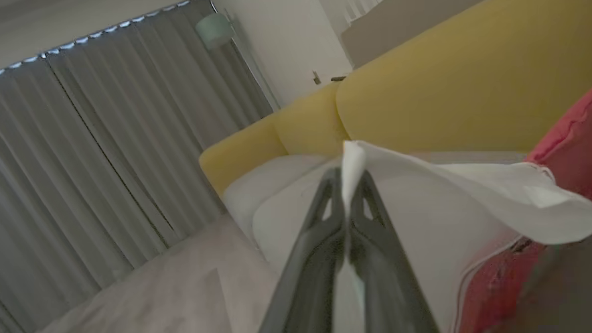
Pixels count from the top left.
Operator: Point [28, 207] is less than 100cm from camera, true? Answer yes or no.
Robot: No
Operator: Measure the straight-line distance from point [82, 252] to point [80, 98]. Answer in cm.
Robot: About 138.0cm
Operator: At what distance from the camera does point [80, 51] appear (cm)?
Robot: About 314.7cm
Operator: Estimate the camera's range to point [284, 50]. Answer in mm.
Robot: About 2488mm
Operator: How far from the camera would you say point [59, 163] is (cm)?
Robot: About 312.6cm
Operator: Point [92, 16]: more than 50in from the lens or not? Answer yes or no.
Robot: Yes
